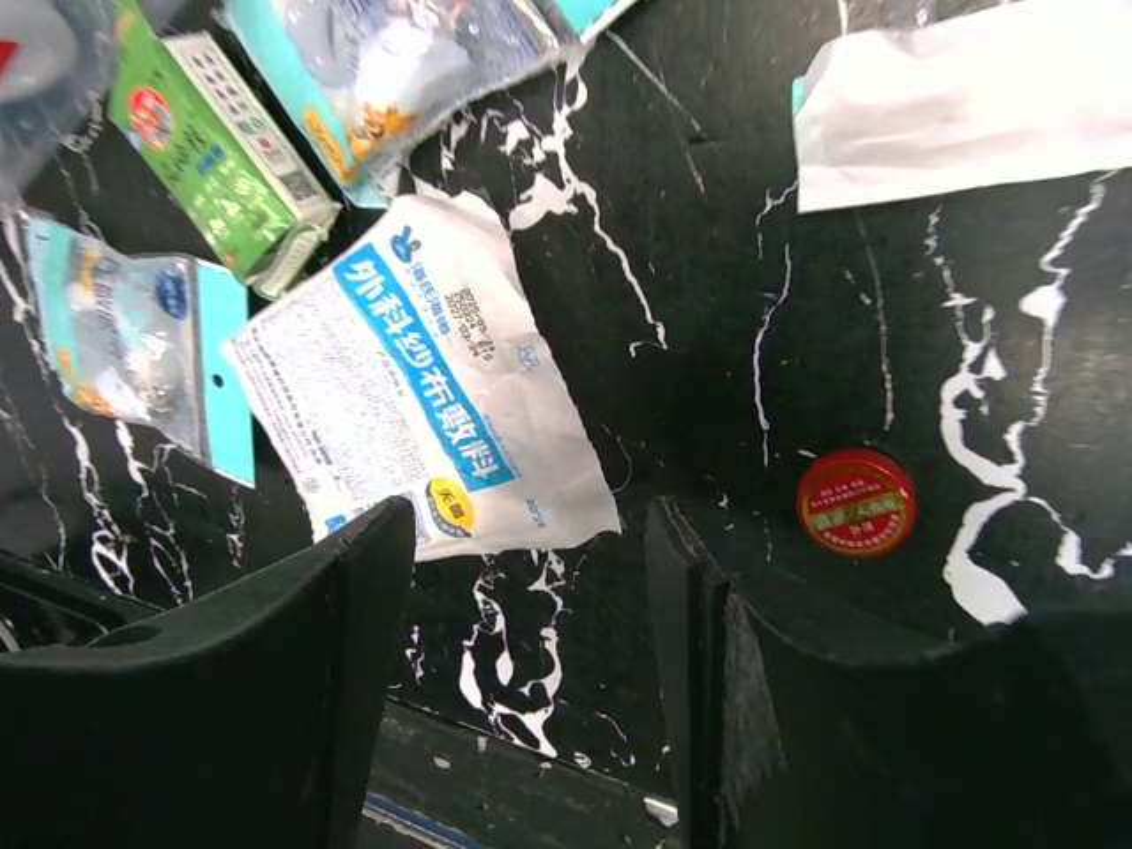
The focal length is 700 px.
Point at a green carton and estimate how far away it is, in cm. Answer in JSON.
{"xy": [213, 151], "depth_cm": 18.0}
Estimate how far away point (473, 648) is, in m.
0.244
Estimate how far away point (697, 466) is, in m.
0.182
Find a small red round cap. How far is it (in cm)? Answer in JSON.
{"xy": [855, 501], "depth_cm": 16.1}
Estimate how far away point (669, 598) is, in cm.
11.3
